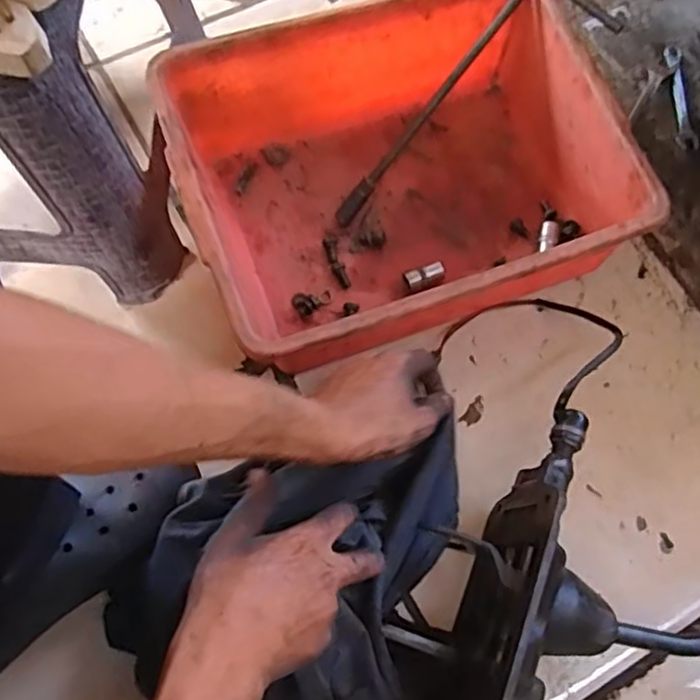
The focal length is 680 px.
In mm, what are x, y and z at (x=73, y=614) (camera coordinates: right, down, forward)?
(-226, 220, 576)

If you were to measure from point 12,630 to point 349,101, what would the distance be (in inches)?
22.31

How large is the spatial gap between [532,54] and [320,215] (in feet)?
0.932

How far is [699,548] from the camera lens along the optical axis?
1.880 ft

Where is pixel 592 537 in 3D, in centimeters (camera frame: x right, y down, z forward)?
(21.4, 16.6, 57.0)

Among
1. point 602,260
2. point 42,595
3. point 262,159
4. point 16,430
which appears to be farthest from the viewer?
point 262,159

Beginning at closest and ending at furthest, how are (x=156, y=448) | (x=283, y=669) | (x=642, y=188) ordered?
1. (x=156, y=448)
2. (x=283, y=669)
3. (x=642, y=188)

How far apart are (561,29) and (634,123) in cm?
14.1

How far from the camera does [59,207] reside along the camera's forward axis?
1.861 ft

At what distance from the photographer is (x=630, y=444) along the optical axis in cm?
61.6

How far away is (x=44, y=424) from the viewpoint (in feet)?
0.981

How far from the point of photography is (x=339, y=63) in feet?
2.266

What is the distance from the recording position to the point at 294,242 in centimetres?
70.5

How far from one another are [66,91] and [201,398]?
265mm

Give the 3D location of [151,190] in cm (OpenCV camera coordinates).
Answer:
(-17.2, -13.9, 63.6)

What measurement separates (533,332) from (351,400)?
0.903 feet

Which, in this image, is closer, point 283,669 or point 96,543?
point 283,669

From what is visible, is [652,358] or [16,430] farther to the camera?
[652,358]

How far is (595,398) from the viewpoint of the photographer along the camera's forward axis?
24.81 inches

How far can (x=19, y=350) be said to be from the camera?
285 mm

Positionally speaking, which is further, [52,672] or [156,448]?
[52,672]

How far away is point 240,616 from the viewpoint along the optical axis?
380 mm

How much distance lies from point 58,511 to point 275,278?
29.2 cm
